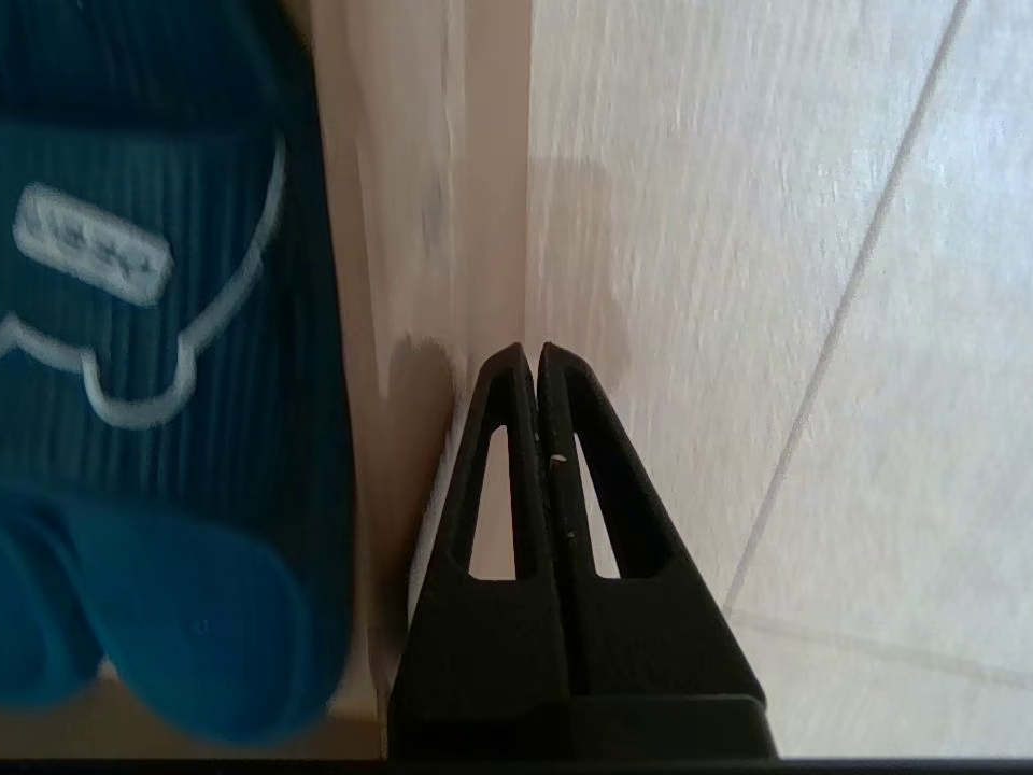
Input: Find the distance between the white sticker at (73, 238) and the camera.
Output: 15.5 centimetres
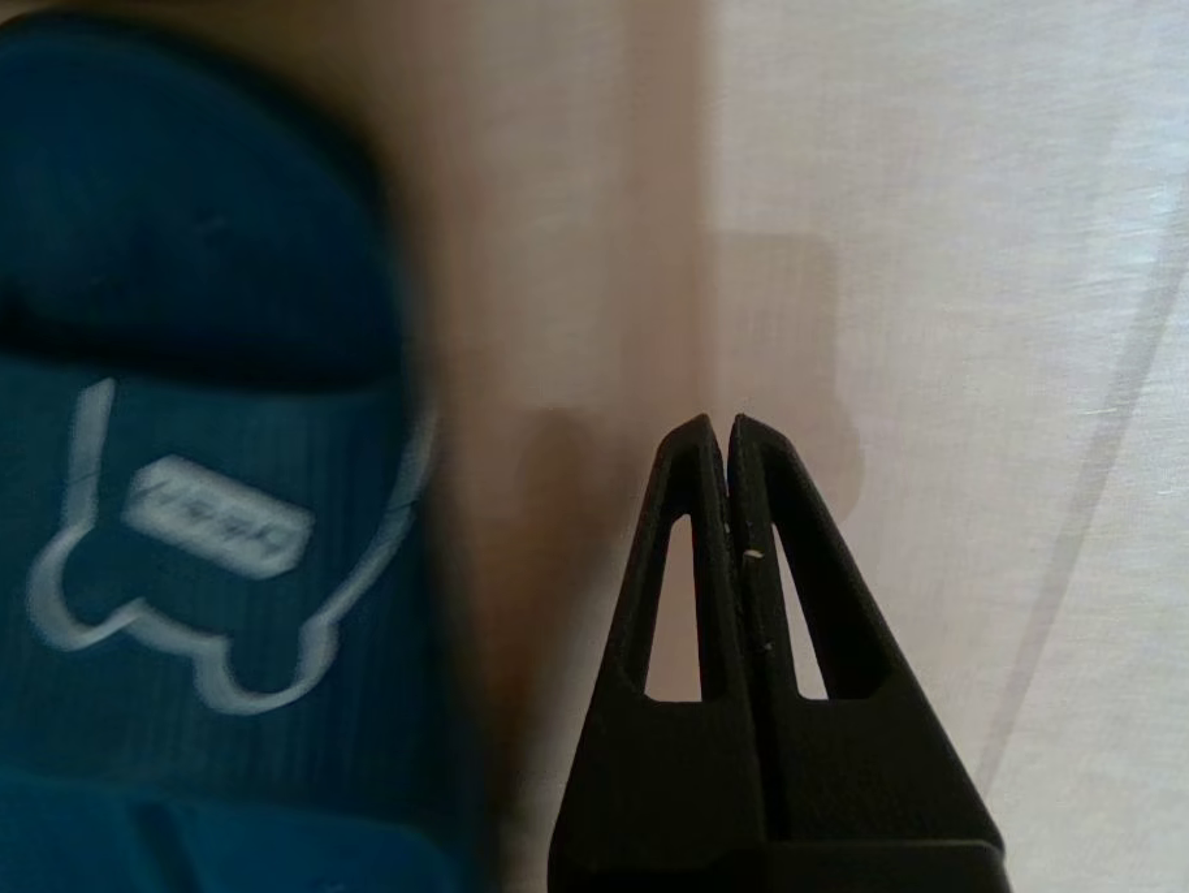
Input: Find the distance between the white sticker at (202, 512) and the camera.
Output: 17.3 centimetres
